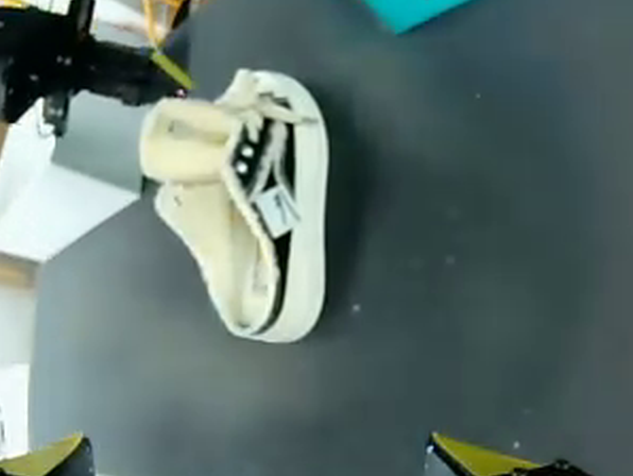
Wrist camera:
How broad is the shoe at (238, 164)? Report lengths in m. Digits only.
0.138
